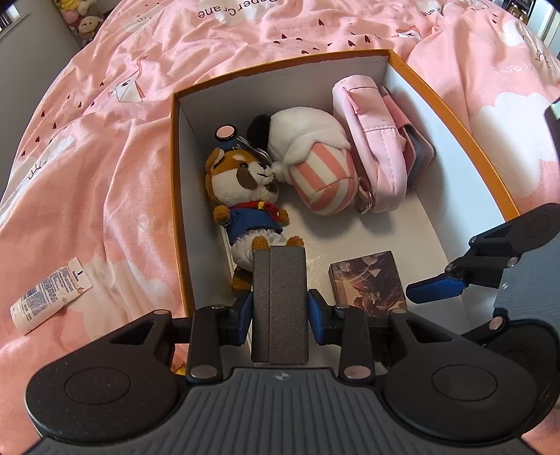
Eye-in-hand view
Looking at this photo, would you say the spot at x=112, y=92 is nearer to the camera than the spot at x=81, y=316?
No
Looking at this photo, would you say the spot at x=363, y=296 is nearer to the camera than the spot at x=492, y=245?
No
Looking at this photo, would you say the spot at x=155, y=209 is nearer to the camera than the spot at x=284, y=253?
No
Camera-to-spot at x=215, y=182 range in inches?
9
